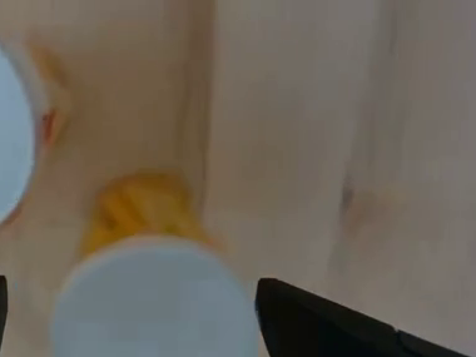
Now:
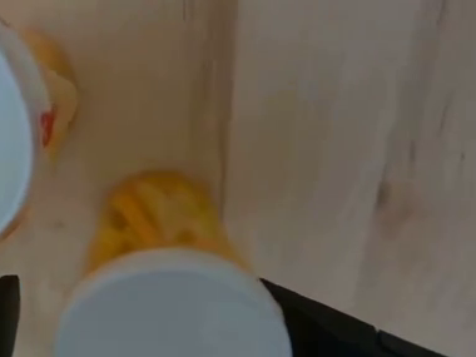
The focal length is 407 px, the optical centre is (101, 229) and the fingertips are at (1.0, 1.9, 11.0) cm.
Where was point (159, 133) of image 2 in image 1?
[146, 137]
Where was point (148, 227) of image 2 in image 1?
[135, 224]
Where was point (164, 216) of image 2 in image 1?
[150, 212]
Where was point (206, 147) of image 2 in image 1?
[188, 151]
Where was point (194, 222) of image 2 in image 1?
[178, 218]
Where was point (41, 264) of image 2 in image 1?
[34, 260]
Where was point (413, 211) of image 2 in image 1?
[375, 210]
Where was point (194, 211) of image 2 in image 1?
[177, 209]
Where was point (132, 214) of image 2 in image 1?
[120, 213]
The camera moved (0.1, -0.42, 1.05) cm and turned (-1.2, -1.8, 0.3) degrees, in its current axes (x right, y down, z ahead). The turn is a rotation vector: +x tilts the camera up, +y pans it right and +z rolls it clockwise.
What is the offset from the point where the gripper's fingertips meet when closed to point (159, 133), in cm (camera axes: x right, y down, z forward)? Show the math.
Same point in image 1: (146, 137)
Lens distortion: small
With the camera's turn undone = (146, 137) rotated by (1.2, 1.8, -0.3) degrees = (159, 127)
Disparity in y = 127 - 133 = -6 px, too small to triangulate
Estimated depth ≈ 12.6 cm
Right of the camera = (x - centre x) × depth / focal length = (159 - 101) × 12.6 / 407 = 1.8 cm
Down from the camera = (y - centre y) × depth / focal length = (133 - 229) × 12.6 / 407 = -3.0 cm
From the fingertips = (right, down, depth) - fingertips = (1.8, -3.0, 12.6) - (1.0, 1.9, 11.0) = (0.8, -4.9, 1.6) cm
Between the fingers? no
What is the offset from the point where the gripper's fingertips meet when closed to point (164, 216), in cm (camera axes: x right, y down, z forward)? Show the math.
Same point in image 1: (150, 212)
Lens distortion: small
With the camera's turn undone = (150, 212) rotated by (1.2, 1.8, -0.3) degrees = (163, 203)
Disparity in y = 203 - 216 = -13 px
Pixels from centre = 203 - 229 = -26 px
Depth = (focal length × move down - pixels from centre × move ahead) / disparity = (407 × (-0.42) - (-26) × 1.05) / (-13) = (-170.94 - (-27.3)) / (-13) = -143.64 / (-13) = 11.0 cm
Right of the camera = (x - centre x) × depth / focal length = (164 - 101) × 11.0 / 407 = 1.7 cm
Down from the camera = (y - centre y) × depth / focal length = (216 - 229) × 11.0 / 407 = -0.4 cm
From the fingertips = (right, down, depth) - fingertips = (1.7, -0.4, 11.0) - (1.0, 1.9, 11.0) = (0.7, -2.3, 0.0) cm
Between the fingers? no
